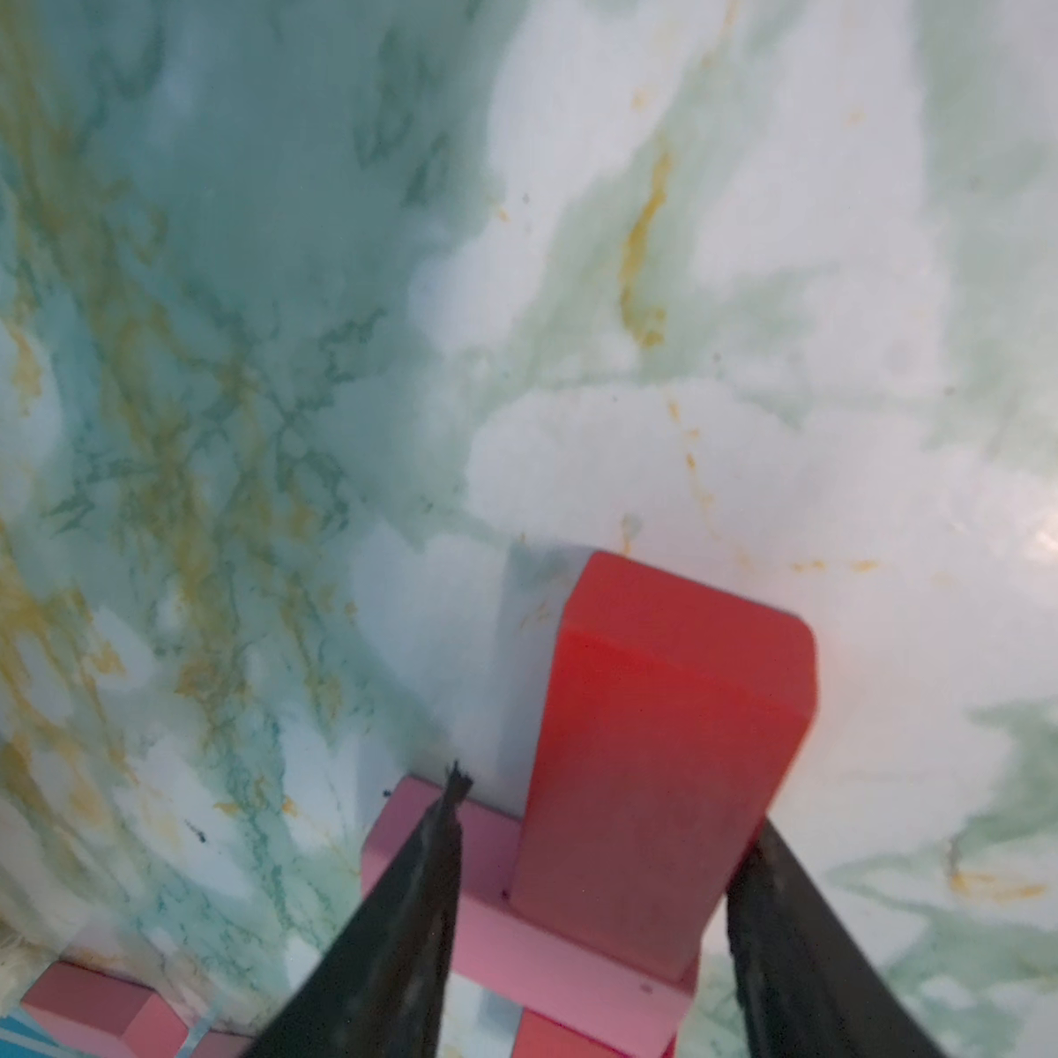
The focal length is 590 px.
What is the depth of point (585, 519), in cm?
7.8
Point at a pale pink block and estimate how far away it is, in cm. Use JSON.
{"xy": [627, 1008], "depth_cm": 9.8}
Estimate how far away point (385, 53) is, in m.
0.062
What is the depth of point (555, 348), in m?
0.070
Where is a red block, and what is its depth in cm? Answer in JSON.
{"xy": [686, 670], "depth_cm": 6.6}
